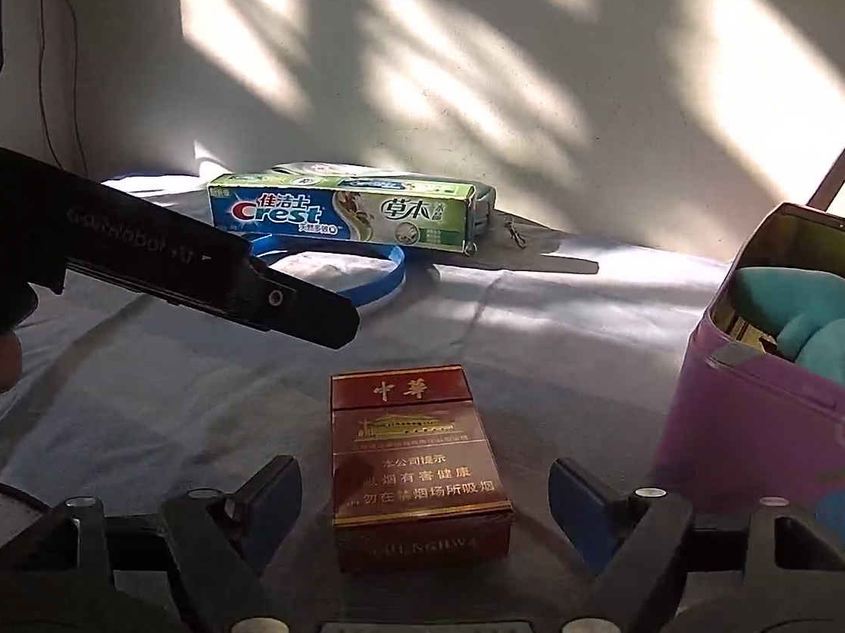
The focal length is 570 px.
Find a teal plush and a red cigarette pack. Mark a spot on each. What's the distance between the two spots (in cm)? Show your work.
Teal plush: at (836, 343), depth ≈ 17.3 cm
Red cigarette pack: at (421, 465), depth ≈ 15.9 cm
Difference across the image ≈ 15.9 cm
Depth difference = 17.3 - 15.9 = 1.4 cm
Distance = sqrt(difference across the image^2 + depth difference^2) = sqrt(15.9^2 + 1.4^2) = 16.0 cm
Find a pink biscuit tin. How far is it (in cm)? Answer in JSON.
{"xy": [829, 442], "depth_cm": 14.2}
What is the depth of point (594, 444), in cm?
22.6
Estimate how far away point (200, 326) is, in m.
0.313
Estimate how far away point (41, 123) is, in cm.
65.5
